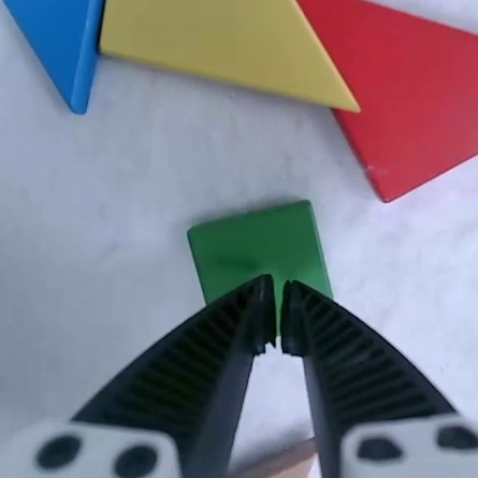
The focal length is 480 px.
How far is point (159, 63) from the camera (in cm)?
12.3
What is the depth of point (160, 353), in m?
0.096
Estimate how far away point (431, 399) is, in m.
0.085
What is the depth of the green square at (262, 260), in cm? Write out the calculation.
True size ~ 3.5 cm
Edge pixels: (199, 276), (321, 247)
Size in the image = sqrt((321 - 199)**2 + (276 - 247)**2) = 125 px
Depth = focal length * true size / size in the image = 480 * 3.5 / 125 = 13.4 cm
